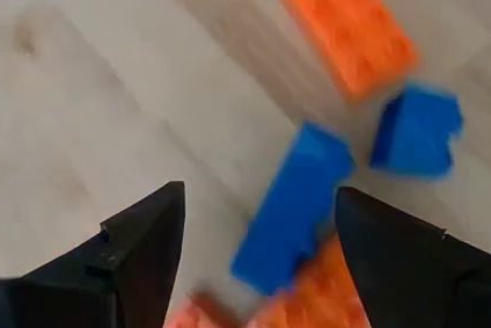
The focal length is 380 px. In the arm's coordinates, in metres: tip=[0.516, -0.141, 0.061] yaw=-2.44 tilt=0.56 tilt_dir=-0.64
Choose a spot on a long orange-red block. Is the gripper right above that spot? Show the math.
Long orange-red block: pixel (347, 20)
Going straight down, the gripper lands at: (271, 204)
Error right in the picture ≈ 0.033 m
Error up in the picture ≈ 0.076 m
Picture right, in the arm's axes = (cos(yaw), sin(yaw)) = (cos(-2.44), sin(-2.44)) = (-0.764, -0.645)
Picture up, in the arm's axes = (-sin(yaw), cos(yaw)) = (0.645, -0.764)
Move = error right × picture right + error up × picture up = 0.033 × (-0.764, -0.645) + 0.076 × (0.645, -0.764) = (0.024, -0.079) m
Target = tip + move = (0.516, -0.141) + (0.024, -0.079) = (0.540, -0.220) m
Distance to move = √(0.024² + (-0.079)²) = 0.083 m
Lined up (within 0.02 m)? 0.083 ≥ 0.02, so no
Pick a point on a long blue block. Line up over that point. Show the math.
Long blue block: pixel (290, 208)
Going straight down, the gripper lands at: (271, 204)
Error right in the picture ≈ 0.006 m
Error up in the picture ≈ 0.000 m
Picture right, in the arm's axes = (cos(yaw), sin(yaw)) = (cos(-2.44), sin(-2.44)) = (-0.764, -0.645)
Picture up, in the arm's axes = (-sin(yaw), cos(yaw)) = (0.645, -0.764)
Move = error right × picture right + error up × picture up = 0.006 × (-0.764, -0.645) + 0.000 × (0.645, -0.764) = (-0.005, -0.004) m
Target = tip + move = (0.516, -0.141) + (-0.005, -0.004) = (0.511, -0.145) m
Distance to move = √((-0.005)² + (-0.004)²) = 0.006 m
Already lined up (within 0.02 m)? 0.006 < 0.02, so yes
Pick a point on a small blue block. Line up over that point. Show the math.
Small blue block: pixel (418, 133)
Going straight down, the gripper lands at: (271, 204)
Error right in the picture ≈ 0.053 m
Error up in the picture ≈ 0.026 m
Picture right, in the arm's axes = (cos(yaw), sin(yaw)) = (cos(-2.44), sin(-2.44)) = (-0.764, -0.645)
Picture up, in the arm's axes = (-sin(yaw), cos(yaw)) = (0.645, -0.764)
Move = error right × picture right + error up × picture up = 0.053 × (-0.764, -0.645) + 0.026 × (0.645, -0.764) = (-0.024, -0.054) m
Target = tip + move = (0.516, -0.141) + (-0.024, -0.054) = (0.492, -0.195) m
Distance to move = √((-0.024)² + (-0.054)²) = 0.059 m
Already lined up (within 0.02 m)? 0.059 ≥ 0.02, so no
